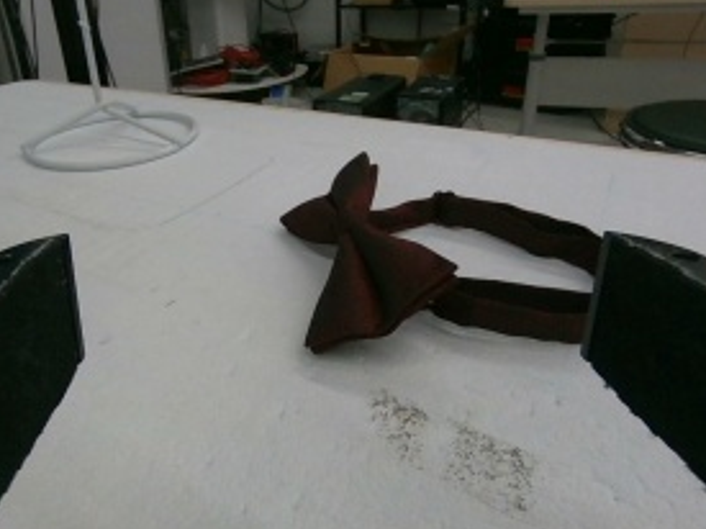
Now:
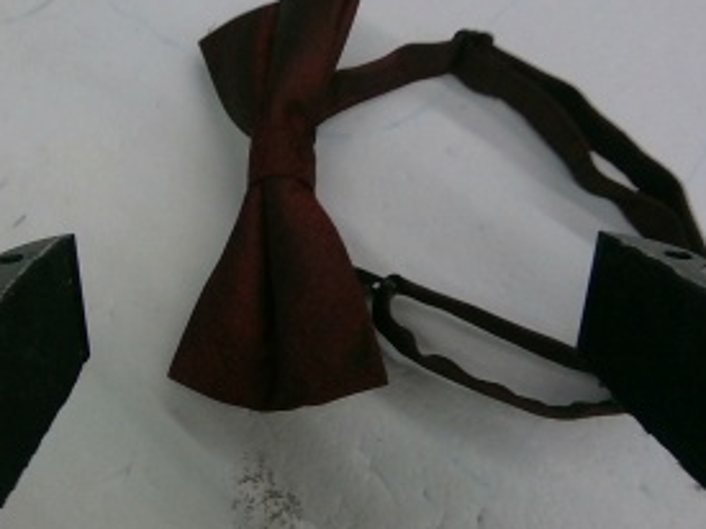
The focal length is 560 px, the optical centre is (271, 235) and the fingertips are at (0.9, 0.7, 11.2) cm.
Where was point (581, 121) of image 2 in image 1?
[522, 216]
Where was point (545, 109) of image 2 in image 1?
[498, 219]
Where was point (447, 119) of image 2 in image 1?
[442, 239]
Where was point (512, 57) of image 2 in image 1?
[468, 199]
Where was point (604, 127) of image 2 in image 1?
[535, 216]
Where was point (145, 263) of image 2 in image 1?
[267, 311]
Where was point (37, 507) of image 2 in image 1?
[212, 442]
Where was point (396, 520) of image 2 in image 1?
[498, 411]
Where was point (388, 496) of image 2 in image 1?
[486, 400]
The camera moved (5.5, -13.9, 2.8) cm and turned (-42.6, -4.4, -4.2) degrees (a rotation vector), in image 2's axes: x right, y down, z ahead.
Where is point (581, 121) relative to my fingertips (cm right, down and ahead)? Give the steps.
Match in image 1: (522, 216)
Lens distortion: small
Corrected for the turn = (522, 216) rotated by (42.6, 4.4, 4.2) degrees = (711, -296)
Parallax in y = -296 - 121 = -417 px
Pixels from centre = -296 - 235 = -531 px
Depth = (focal length * move down - pixels from centre * move ahead) / parallax = (560 * (-13.9) - (-531) * 2.8) / (-417) = (-7784 - (-1486.8)) / (-417) = -6297.2 / (-417) = 15.1 cm
Right of the camera = (x - centre x) * depth / focal length = (581 - 271) * 15.1 / 560 = 8.4 cm
Down from the camera = (y - centre y) * depth / focal length = (121 - 235) * 15.1 / 560 = -3.1 cm
From the fingertips = (right, down, depth) - fingertips = (8.4, -3.1, 15.1) - (0.9, 0.7, 11.2) = (7.5, -3.8, 3.9) cm
Is that point where the fingertips would close? no
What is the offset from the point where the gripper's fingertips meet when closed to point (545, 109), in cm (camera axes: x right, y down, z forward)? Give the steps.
Match in image 1: (498, 219)
Lens distortion: small
Corrected for the turn = (498, 219) rotated by (42.6, 4.4, 4.2) degrees = (673, -292)
Parallax in y = -292 - 109 = -401 px
Pixels from centre = -292 - 235 = -527 px
Depth = (focal length * move down - pixels from centre * move ahead) / parallax = (560 * (-13.9) - (-527) * 2.8) / (-401) = (-7784 - (-1475.6)) / (-401) = -6308.4 / (-401) = 15.7 cm
Right of the camera = (x - centre x) * depth / focal length = (545 - 271) * 15.7 / 560 = 7.7 cm
Down from the camera = (y - centre y) * depth / focal length = (109 - 235) * 15.7 / 560 = -3.5 cm
From the fingertips = (right, down, depth) - fingertips = (7.7, -3.5, 15.7) - (0.9, 0.7, 11.2) = (6.8, -4.2, 4.5) cm
Is that point where the fingertips would close? no
